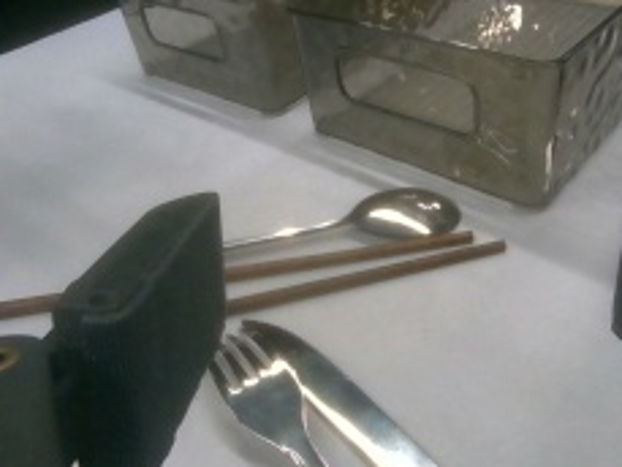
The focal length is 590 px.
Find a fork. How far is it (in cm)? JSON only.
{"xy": [256, 384], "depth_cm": 20.1}
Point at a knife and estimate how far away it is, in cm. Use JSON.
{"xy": [357, 416], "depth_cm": 20.1}
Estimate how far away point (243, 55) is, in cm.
36.1
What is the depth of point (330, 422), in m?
0.201
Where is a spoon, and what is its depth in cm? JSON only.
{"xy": [400, 213], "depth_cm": 28.6}
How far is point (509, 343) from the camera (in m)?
0.222
